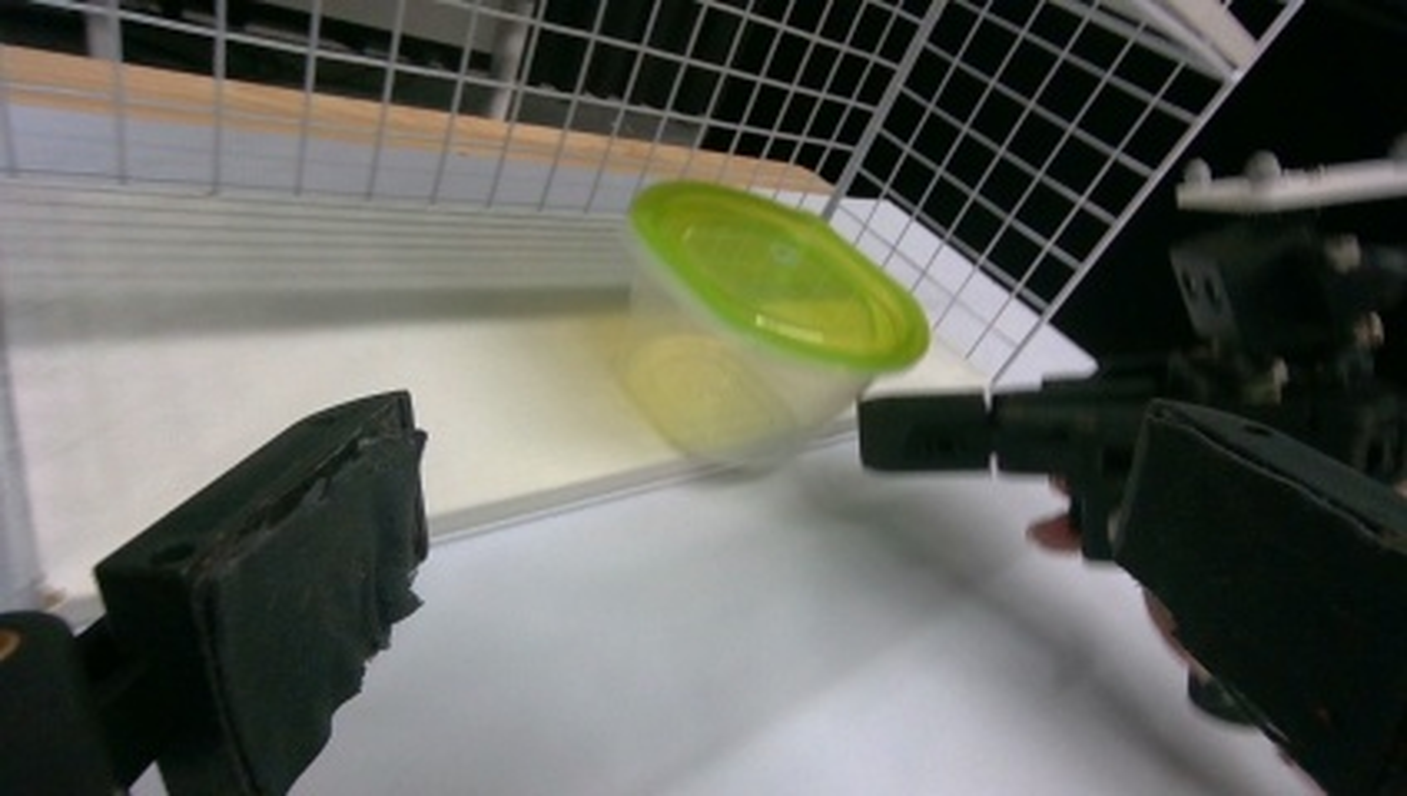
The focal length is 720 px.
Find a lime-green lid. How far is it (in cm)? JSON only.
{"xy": [754, 257], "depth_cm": 26.7}
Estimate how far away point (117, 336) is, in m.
0.186
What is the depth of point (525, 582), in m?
0.199
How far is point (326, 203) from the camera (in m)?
0.269
